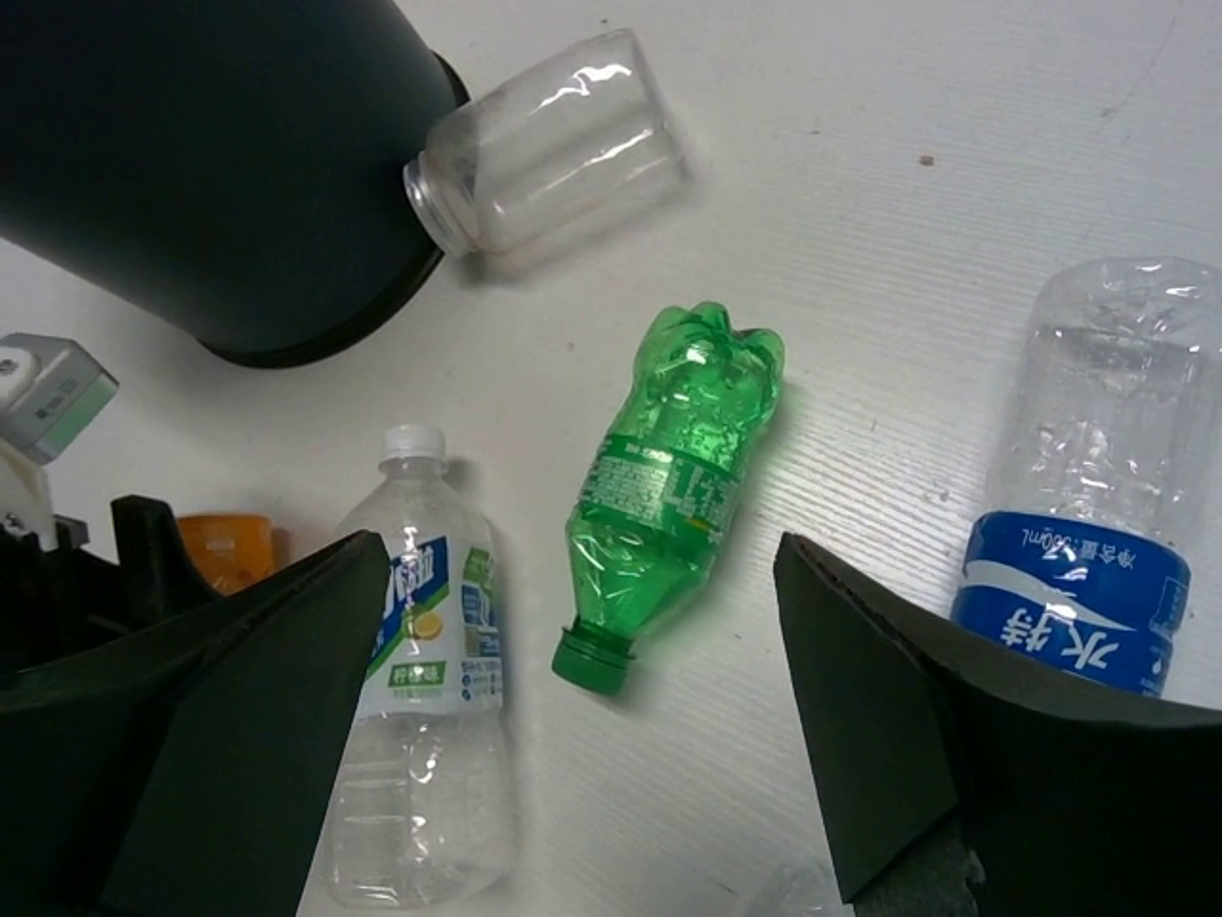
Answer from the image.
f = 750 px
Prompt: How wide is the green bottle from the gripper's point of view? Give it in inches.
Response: 2.4

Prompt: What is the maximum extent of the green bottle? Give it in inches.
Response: 6.1

